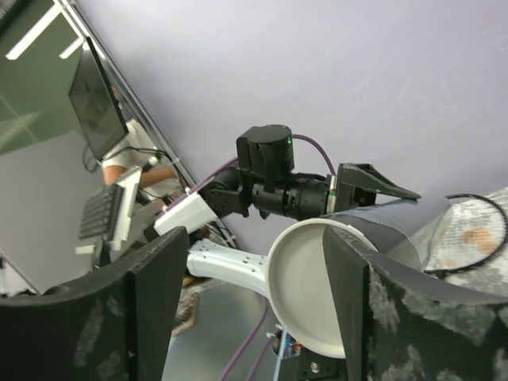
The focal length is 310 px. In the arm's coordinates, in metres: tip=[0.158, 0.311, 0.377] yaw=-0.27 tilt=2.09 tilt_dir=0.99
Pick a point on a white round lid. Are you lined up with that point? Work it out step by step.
White round lid: pixel (298, 290)
Where the gripper would land if lowered vertically: (303, 317)
Error right in the picture ≈ 0.004 m
Error up in the picture ≈ 0.006 m
Picture right, in the arm's axes = (cos(yaw), sin(yaw)) = (cos(-0.27), sin(-0.27)) = (0.964, -0.267)
Picture up, in the arm's axes = (-sin(yaw), cos(yaw)) = (0.267, 0.964)
Move = error right × picture right + error up × picture up = 0.004 × (0.964, -0.267) + 0.006 × (0.267, 0.964) = (0.005, 0.005) m
Target = tip + move = (0.158, 0.311) + (0.005, 0.005) = (0.163, 0.316) m
Length of the move = √(0.005² + 0.005²) = 0.007 m
Lined up (within 0.02 m)? 0.007 < 0.02, so yes
